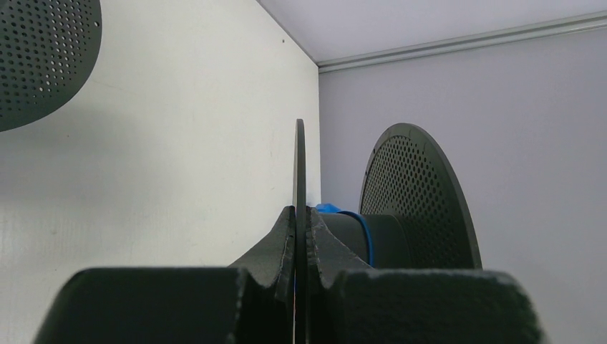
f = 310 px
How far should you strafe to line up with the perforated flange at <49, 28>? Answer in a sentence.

The lateral move that lines the hand up with the perforated flange at <49, 28> is 16.8 centimeters to the left.

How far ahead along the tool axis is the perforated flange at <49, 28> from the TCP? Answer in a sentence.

The perforated flange at <49, 28> lies ahead of the gripper tips, along the gripper axis, by 12.0 centimeters.

